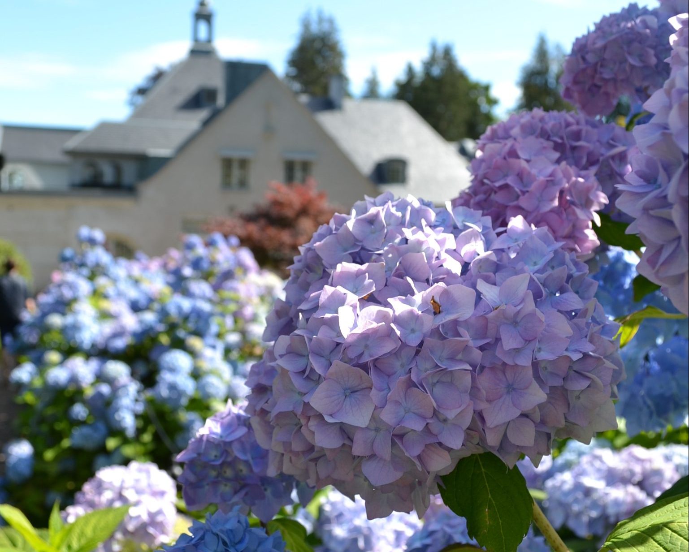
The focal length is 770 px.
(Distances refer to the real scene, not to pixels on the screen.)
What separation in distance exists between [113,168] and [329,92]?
8276 mm

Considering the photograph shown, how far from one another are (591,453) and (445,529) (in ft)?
4.04

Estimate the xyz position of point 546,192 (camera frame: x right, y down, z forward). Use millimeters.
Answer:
(292, -121, 1111)

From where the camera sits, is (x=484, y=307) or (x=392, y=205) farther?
(x=392, y=205)

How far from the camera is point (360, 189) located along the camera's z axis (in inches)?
944

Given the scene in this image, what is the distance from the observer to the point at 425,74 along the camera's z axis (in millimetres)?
41938

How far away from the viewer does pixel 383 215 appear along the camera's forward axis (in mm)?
999

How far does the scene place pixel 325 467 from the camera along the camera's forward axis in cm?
87

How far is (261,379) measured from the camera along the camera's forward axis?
0.97m

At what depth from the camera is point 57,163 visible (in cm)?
3089

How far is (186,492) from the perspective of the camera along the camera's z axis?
116 centimetres

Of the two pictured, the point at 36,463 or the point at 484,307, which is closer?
the point at 484,307

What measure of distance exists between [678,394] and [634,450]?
0.88 meters

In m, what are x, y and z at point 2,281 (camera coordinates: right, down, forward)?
(-3.76, 0.06, 8.43)

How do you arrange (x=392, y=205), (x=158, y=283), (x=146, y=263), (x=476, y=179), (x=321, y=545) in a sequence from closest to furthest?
(x=392, y=205) < (x=476, y=179) < (x=321, y=545) < (x=158, y=283) < (x=146, y=263)

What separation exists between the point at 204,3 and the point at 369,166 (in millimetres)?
10642

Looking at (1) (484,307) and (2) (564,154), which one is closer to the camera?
(1) (484,307)

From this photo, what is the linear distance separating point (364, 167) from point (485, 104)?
73.4ft

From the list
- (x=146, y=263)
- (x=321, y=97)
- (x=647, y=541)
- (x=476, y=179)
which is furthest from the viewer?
(x=321, y=97)

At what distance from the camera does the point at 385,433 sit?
811mm

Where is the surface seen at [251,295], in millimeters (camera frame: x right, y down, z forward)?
(-669, 140, 5496)

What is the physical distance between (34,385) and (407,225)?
4.01 metres

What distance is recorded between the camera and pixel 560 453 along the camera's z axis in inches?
109
